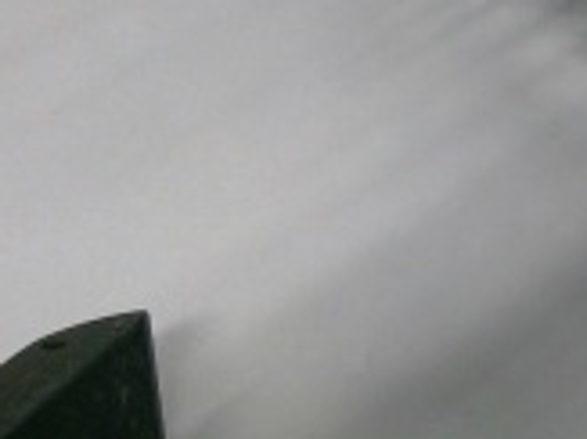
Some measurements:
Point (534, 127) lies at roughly 15.9 cm from the camera.
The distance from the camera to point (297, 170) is 16.1 cm.
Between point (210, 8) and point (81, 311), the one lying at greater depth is point (210, 8).
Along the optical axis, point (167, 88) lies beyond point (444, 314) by 3.5 cm.
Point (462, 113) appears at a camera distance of 16.3 cm.
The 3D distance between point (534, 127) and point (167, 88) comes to 7.7 cm.
